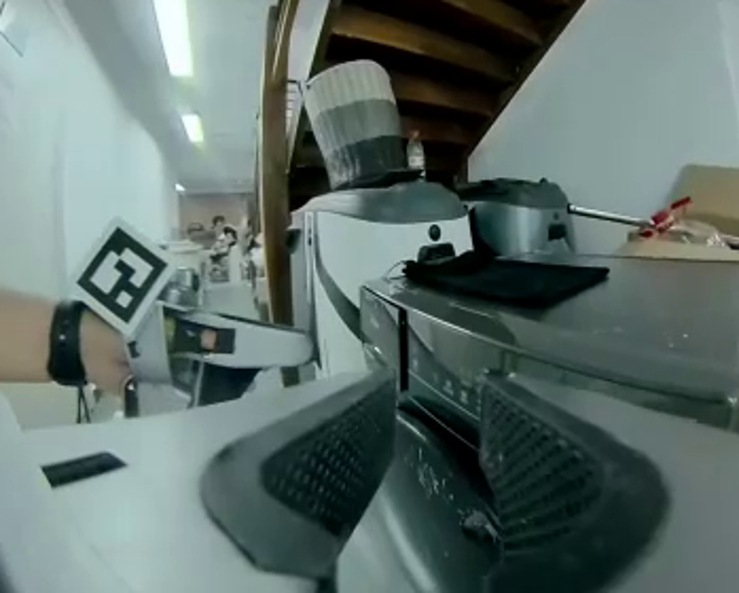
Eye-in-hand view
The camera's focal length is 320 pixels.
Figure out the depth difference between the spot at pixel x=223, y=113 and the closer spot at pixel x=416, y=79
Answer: 2.01 m
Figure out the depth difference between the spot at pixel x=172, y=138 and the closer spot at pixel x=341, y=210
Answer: 2.55 m
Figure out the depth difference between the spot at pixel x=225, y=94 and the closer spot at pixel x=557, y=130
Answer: 1.60 m
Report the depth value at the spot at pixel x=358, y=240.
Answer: 0.95 m
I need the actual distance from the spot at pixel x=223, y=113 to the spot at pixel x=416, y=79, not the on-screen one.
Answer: 3.07 m
